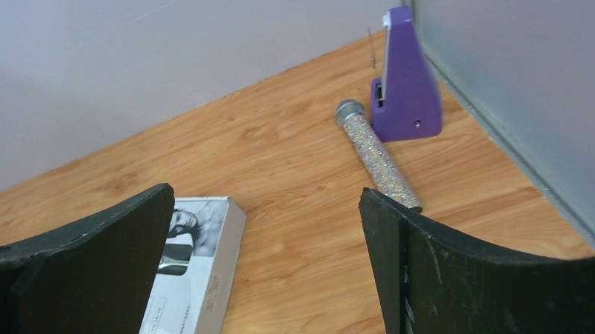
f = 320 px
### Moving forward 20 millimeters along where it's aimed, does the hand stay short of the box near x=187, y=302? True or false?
True

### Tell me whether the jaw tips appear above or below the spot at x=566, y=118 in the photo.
Below

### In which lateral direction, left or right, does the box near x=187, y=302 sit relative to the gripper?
Left

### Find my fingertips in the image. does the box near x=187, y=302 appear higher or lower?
Lower

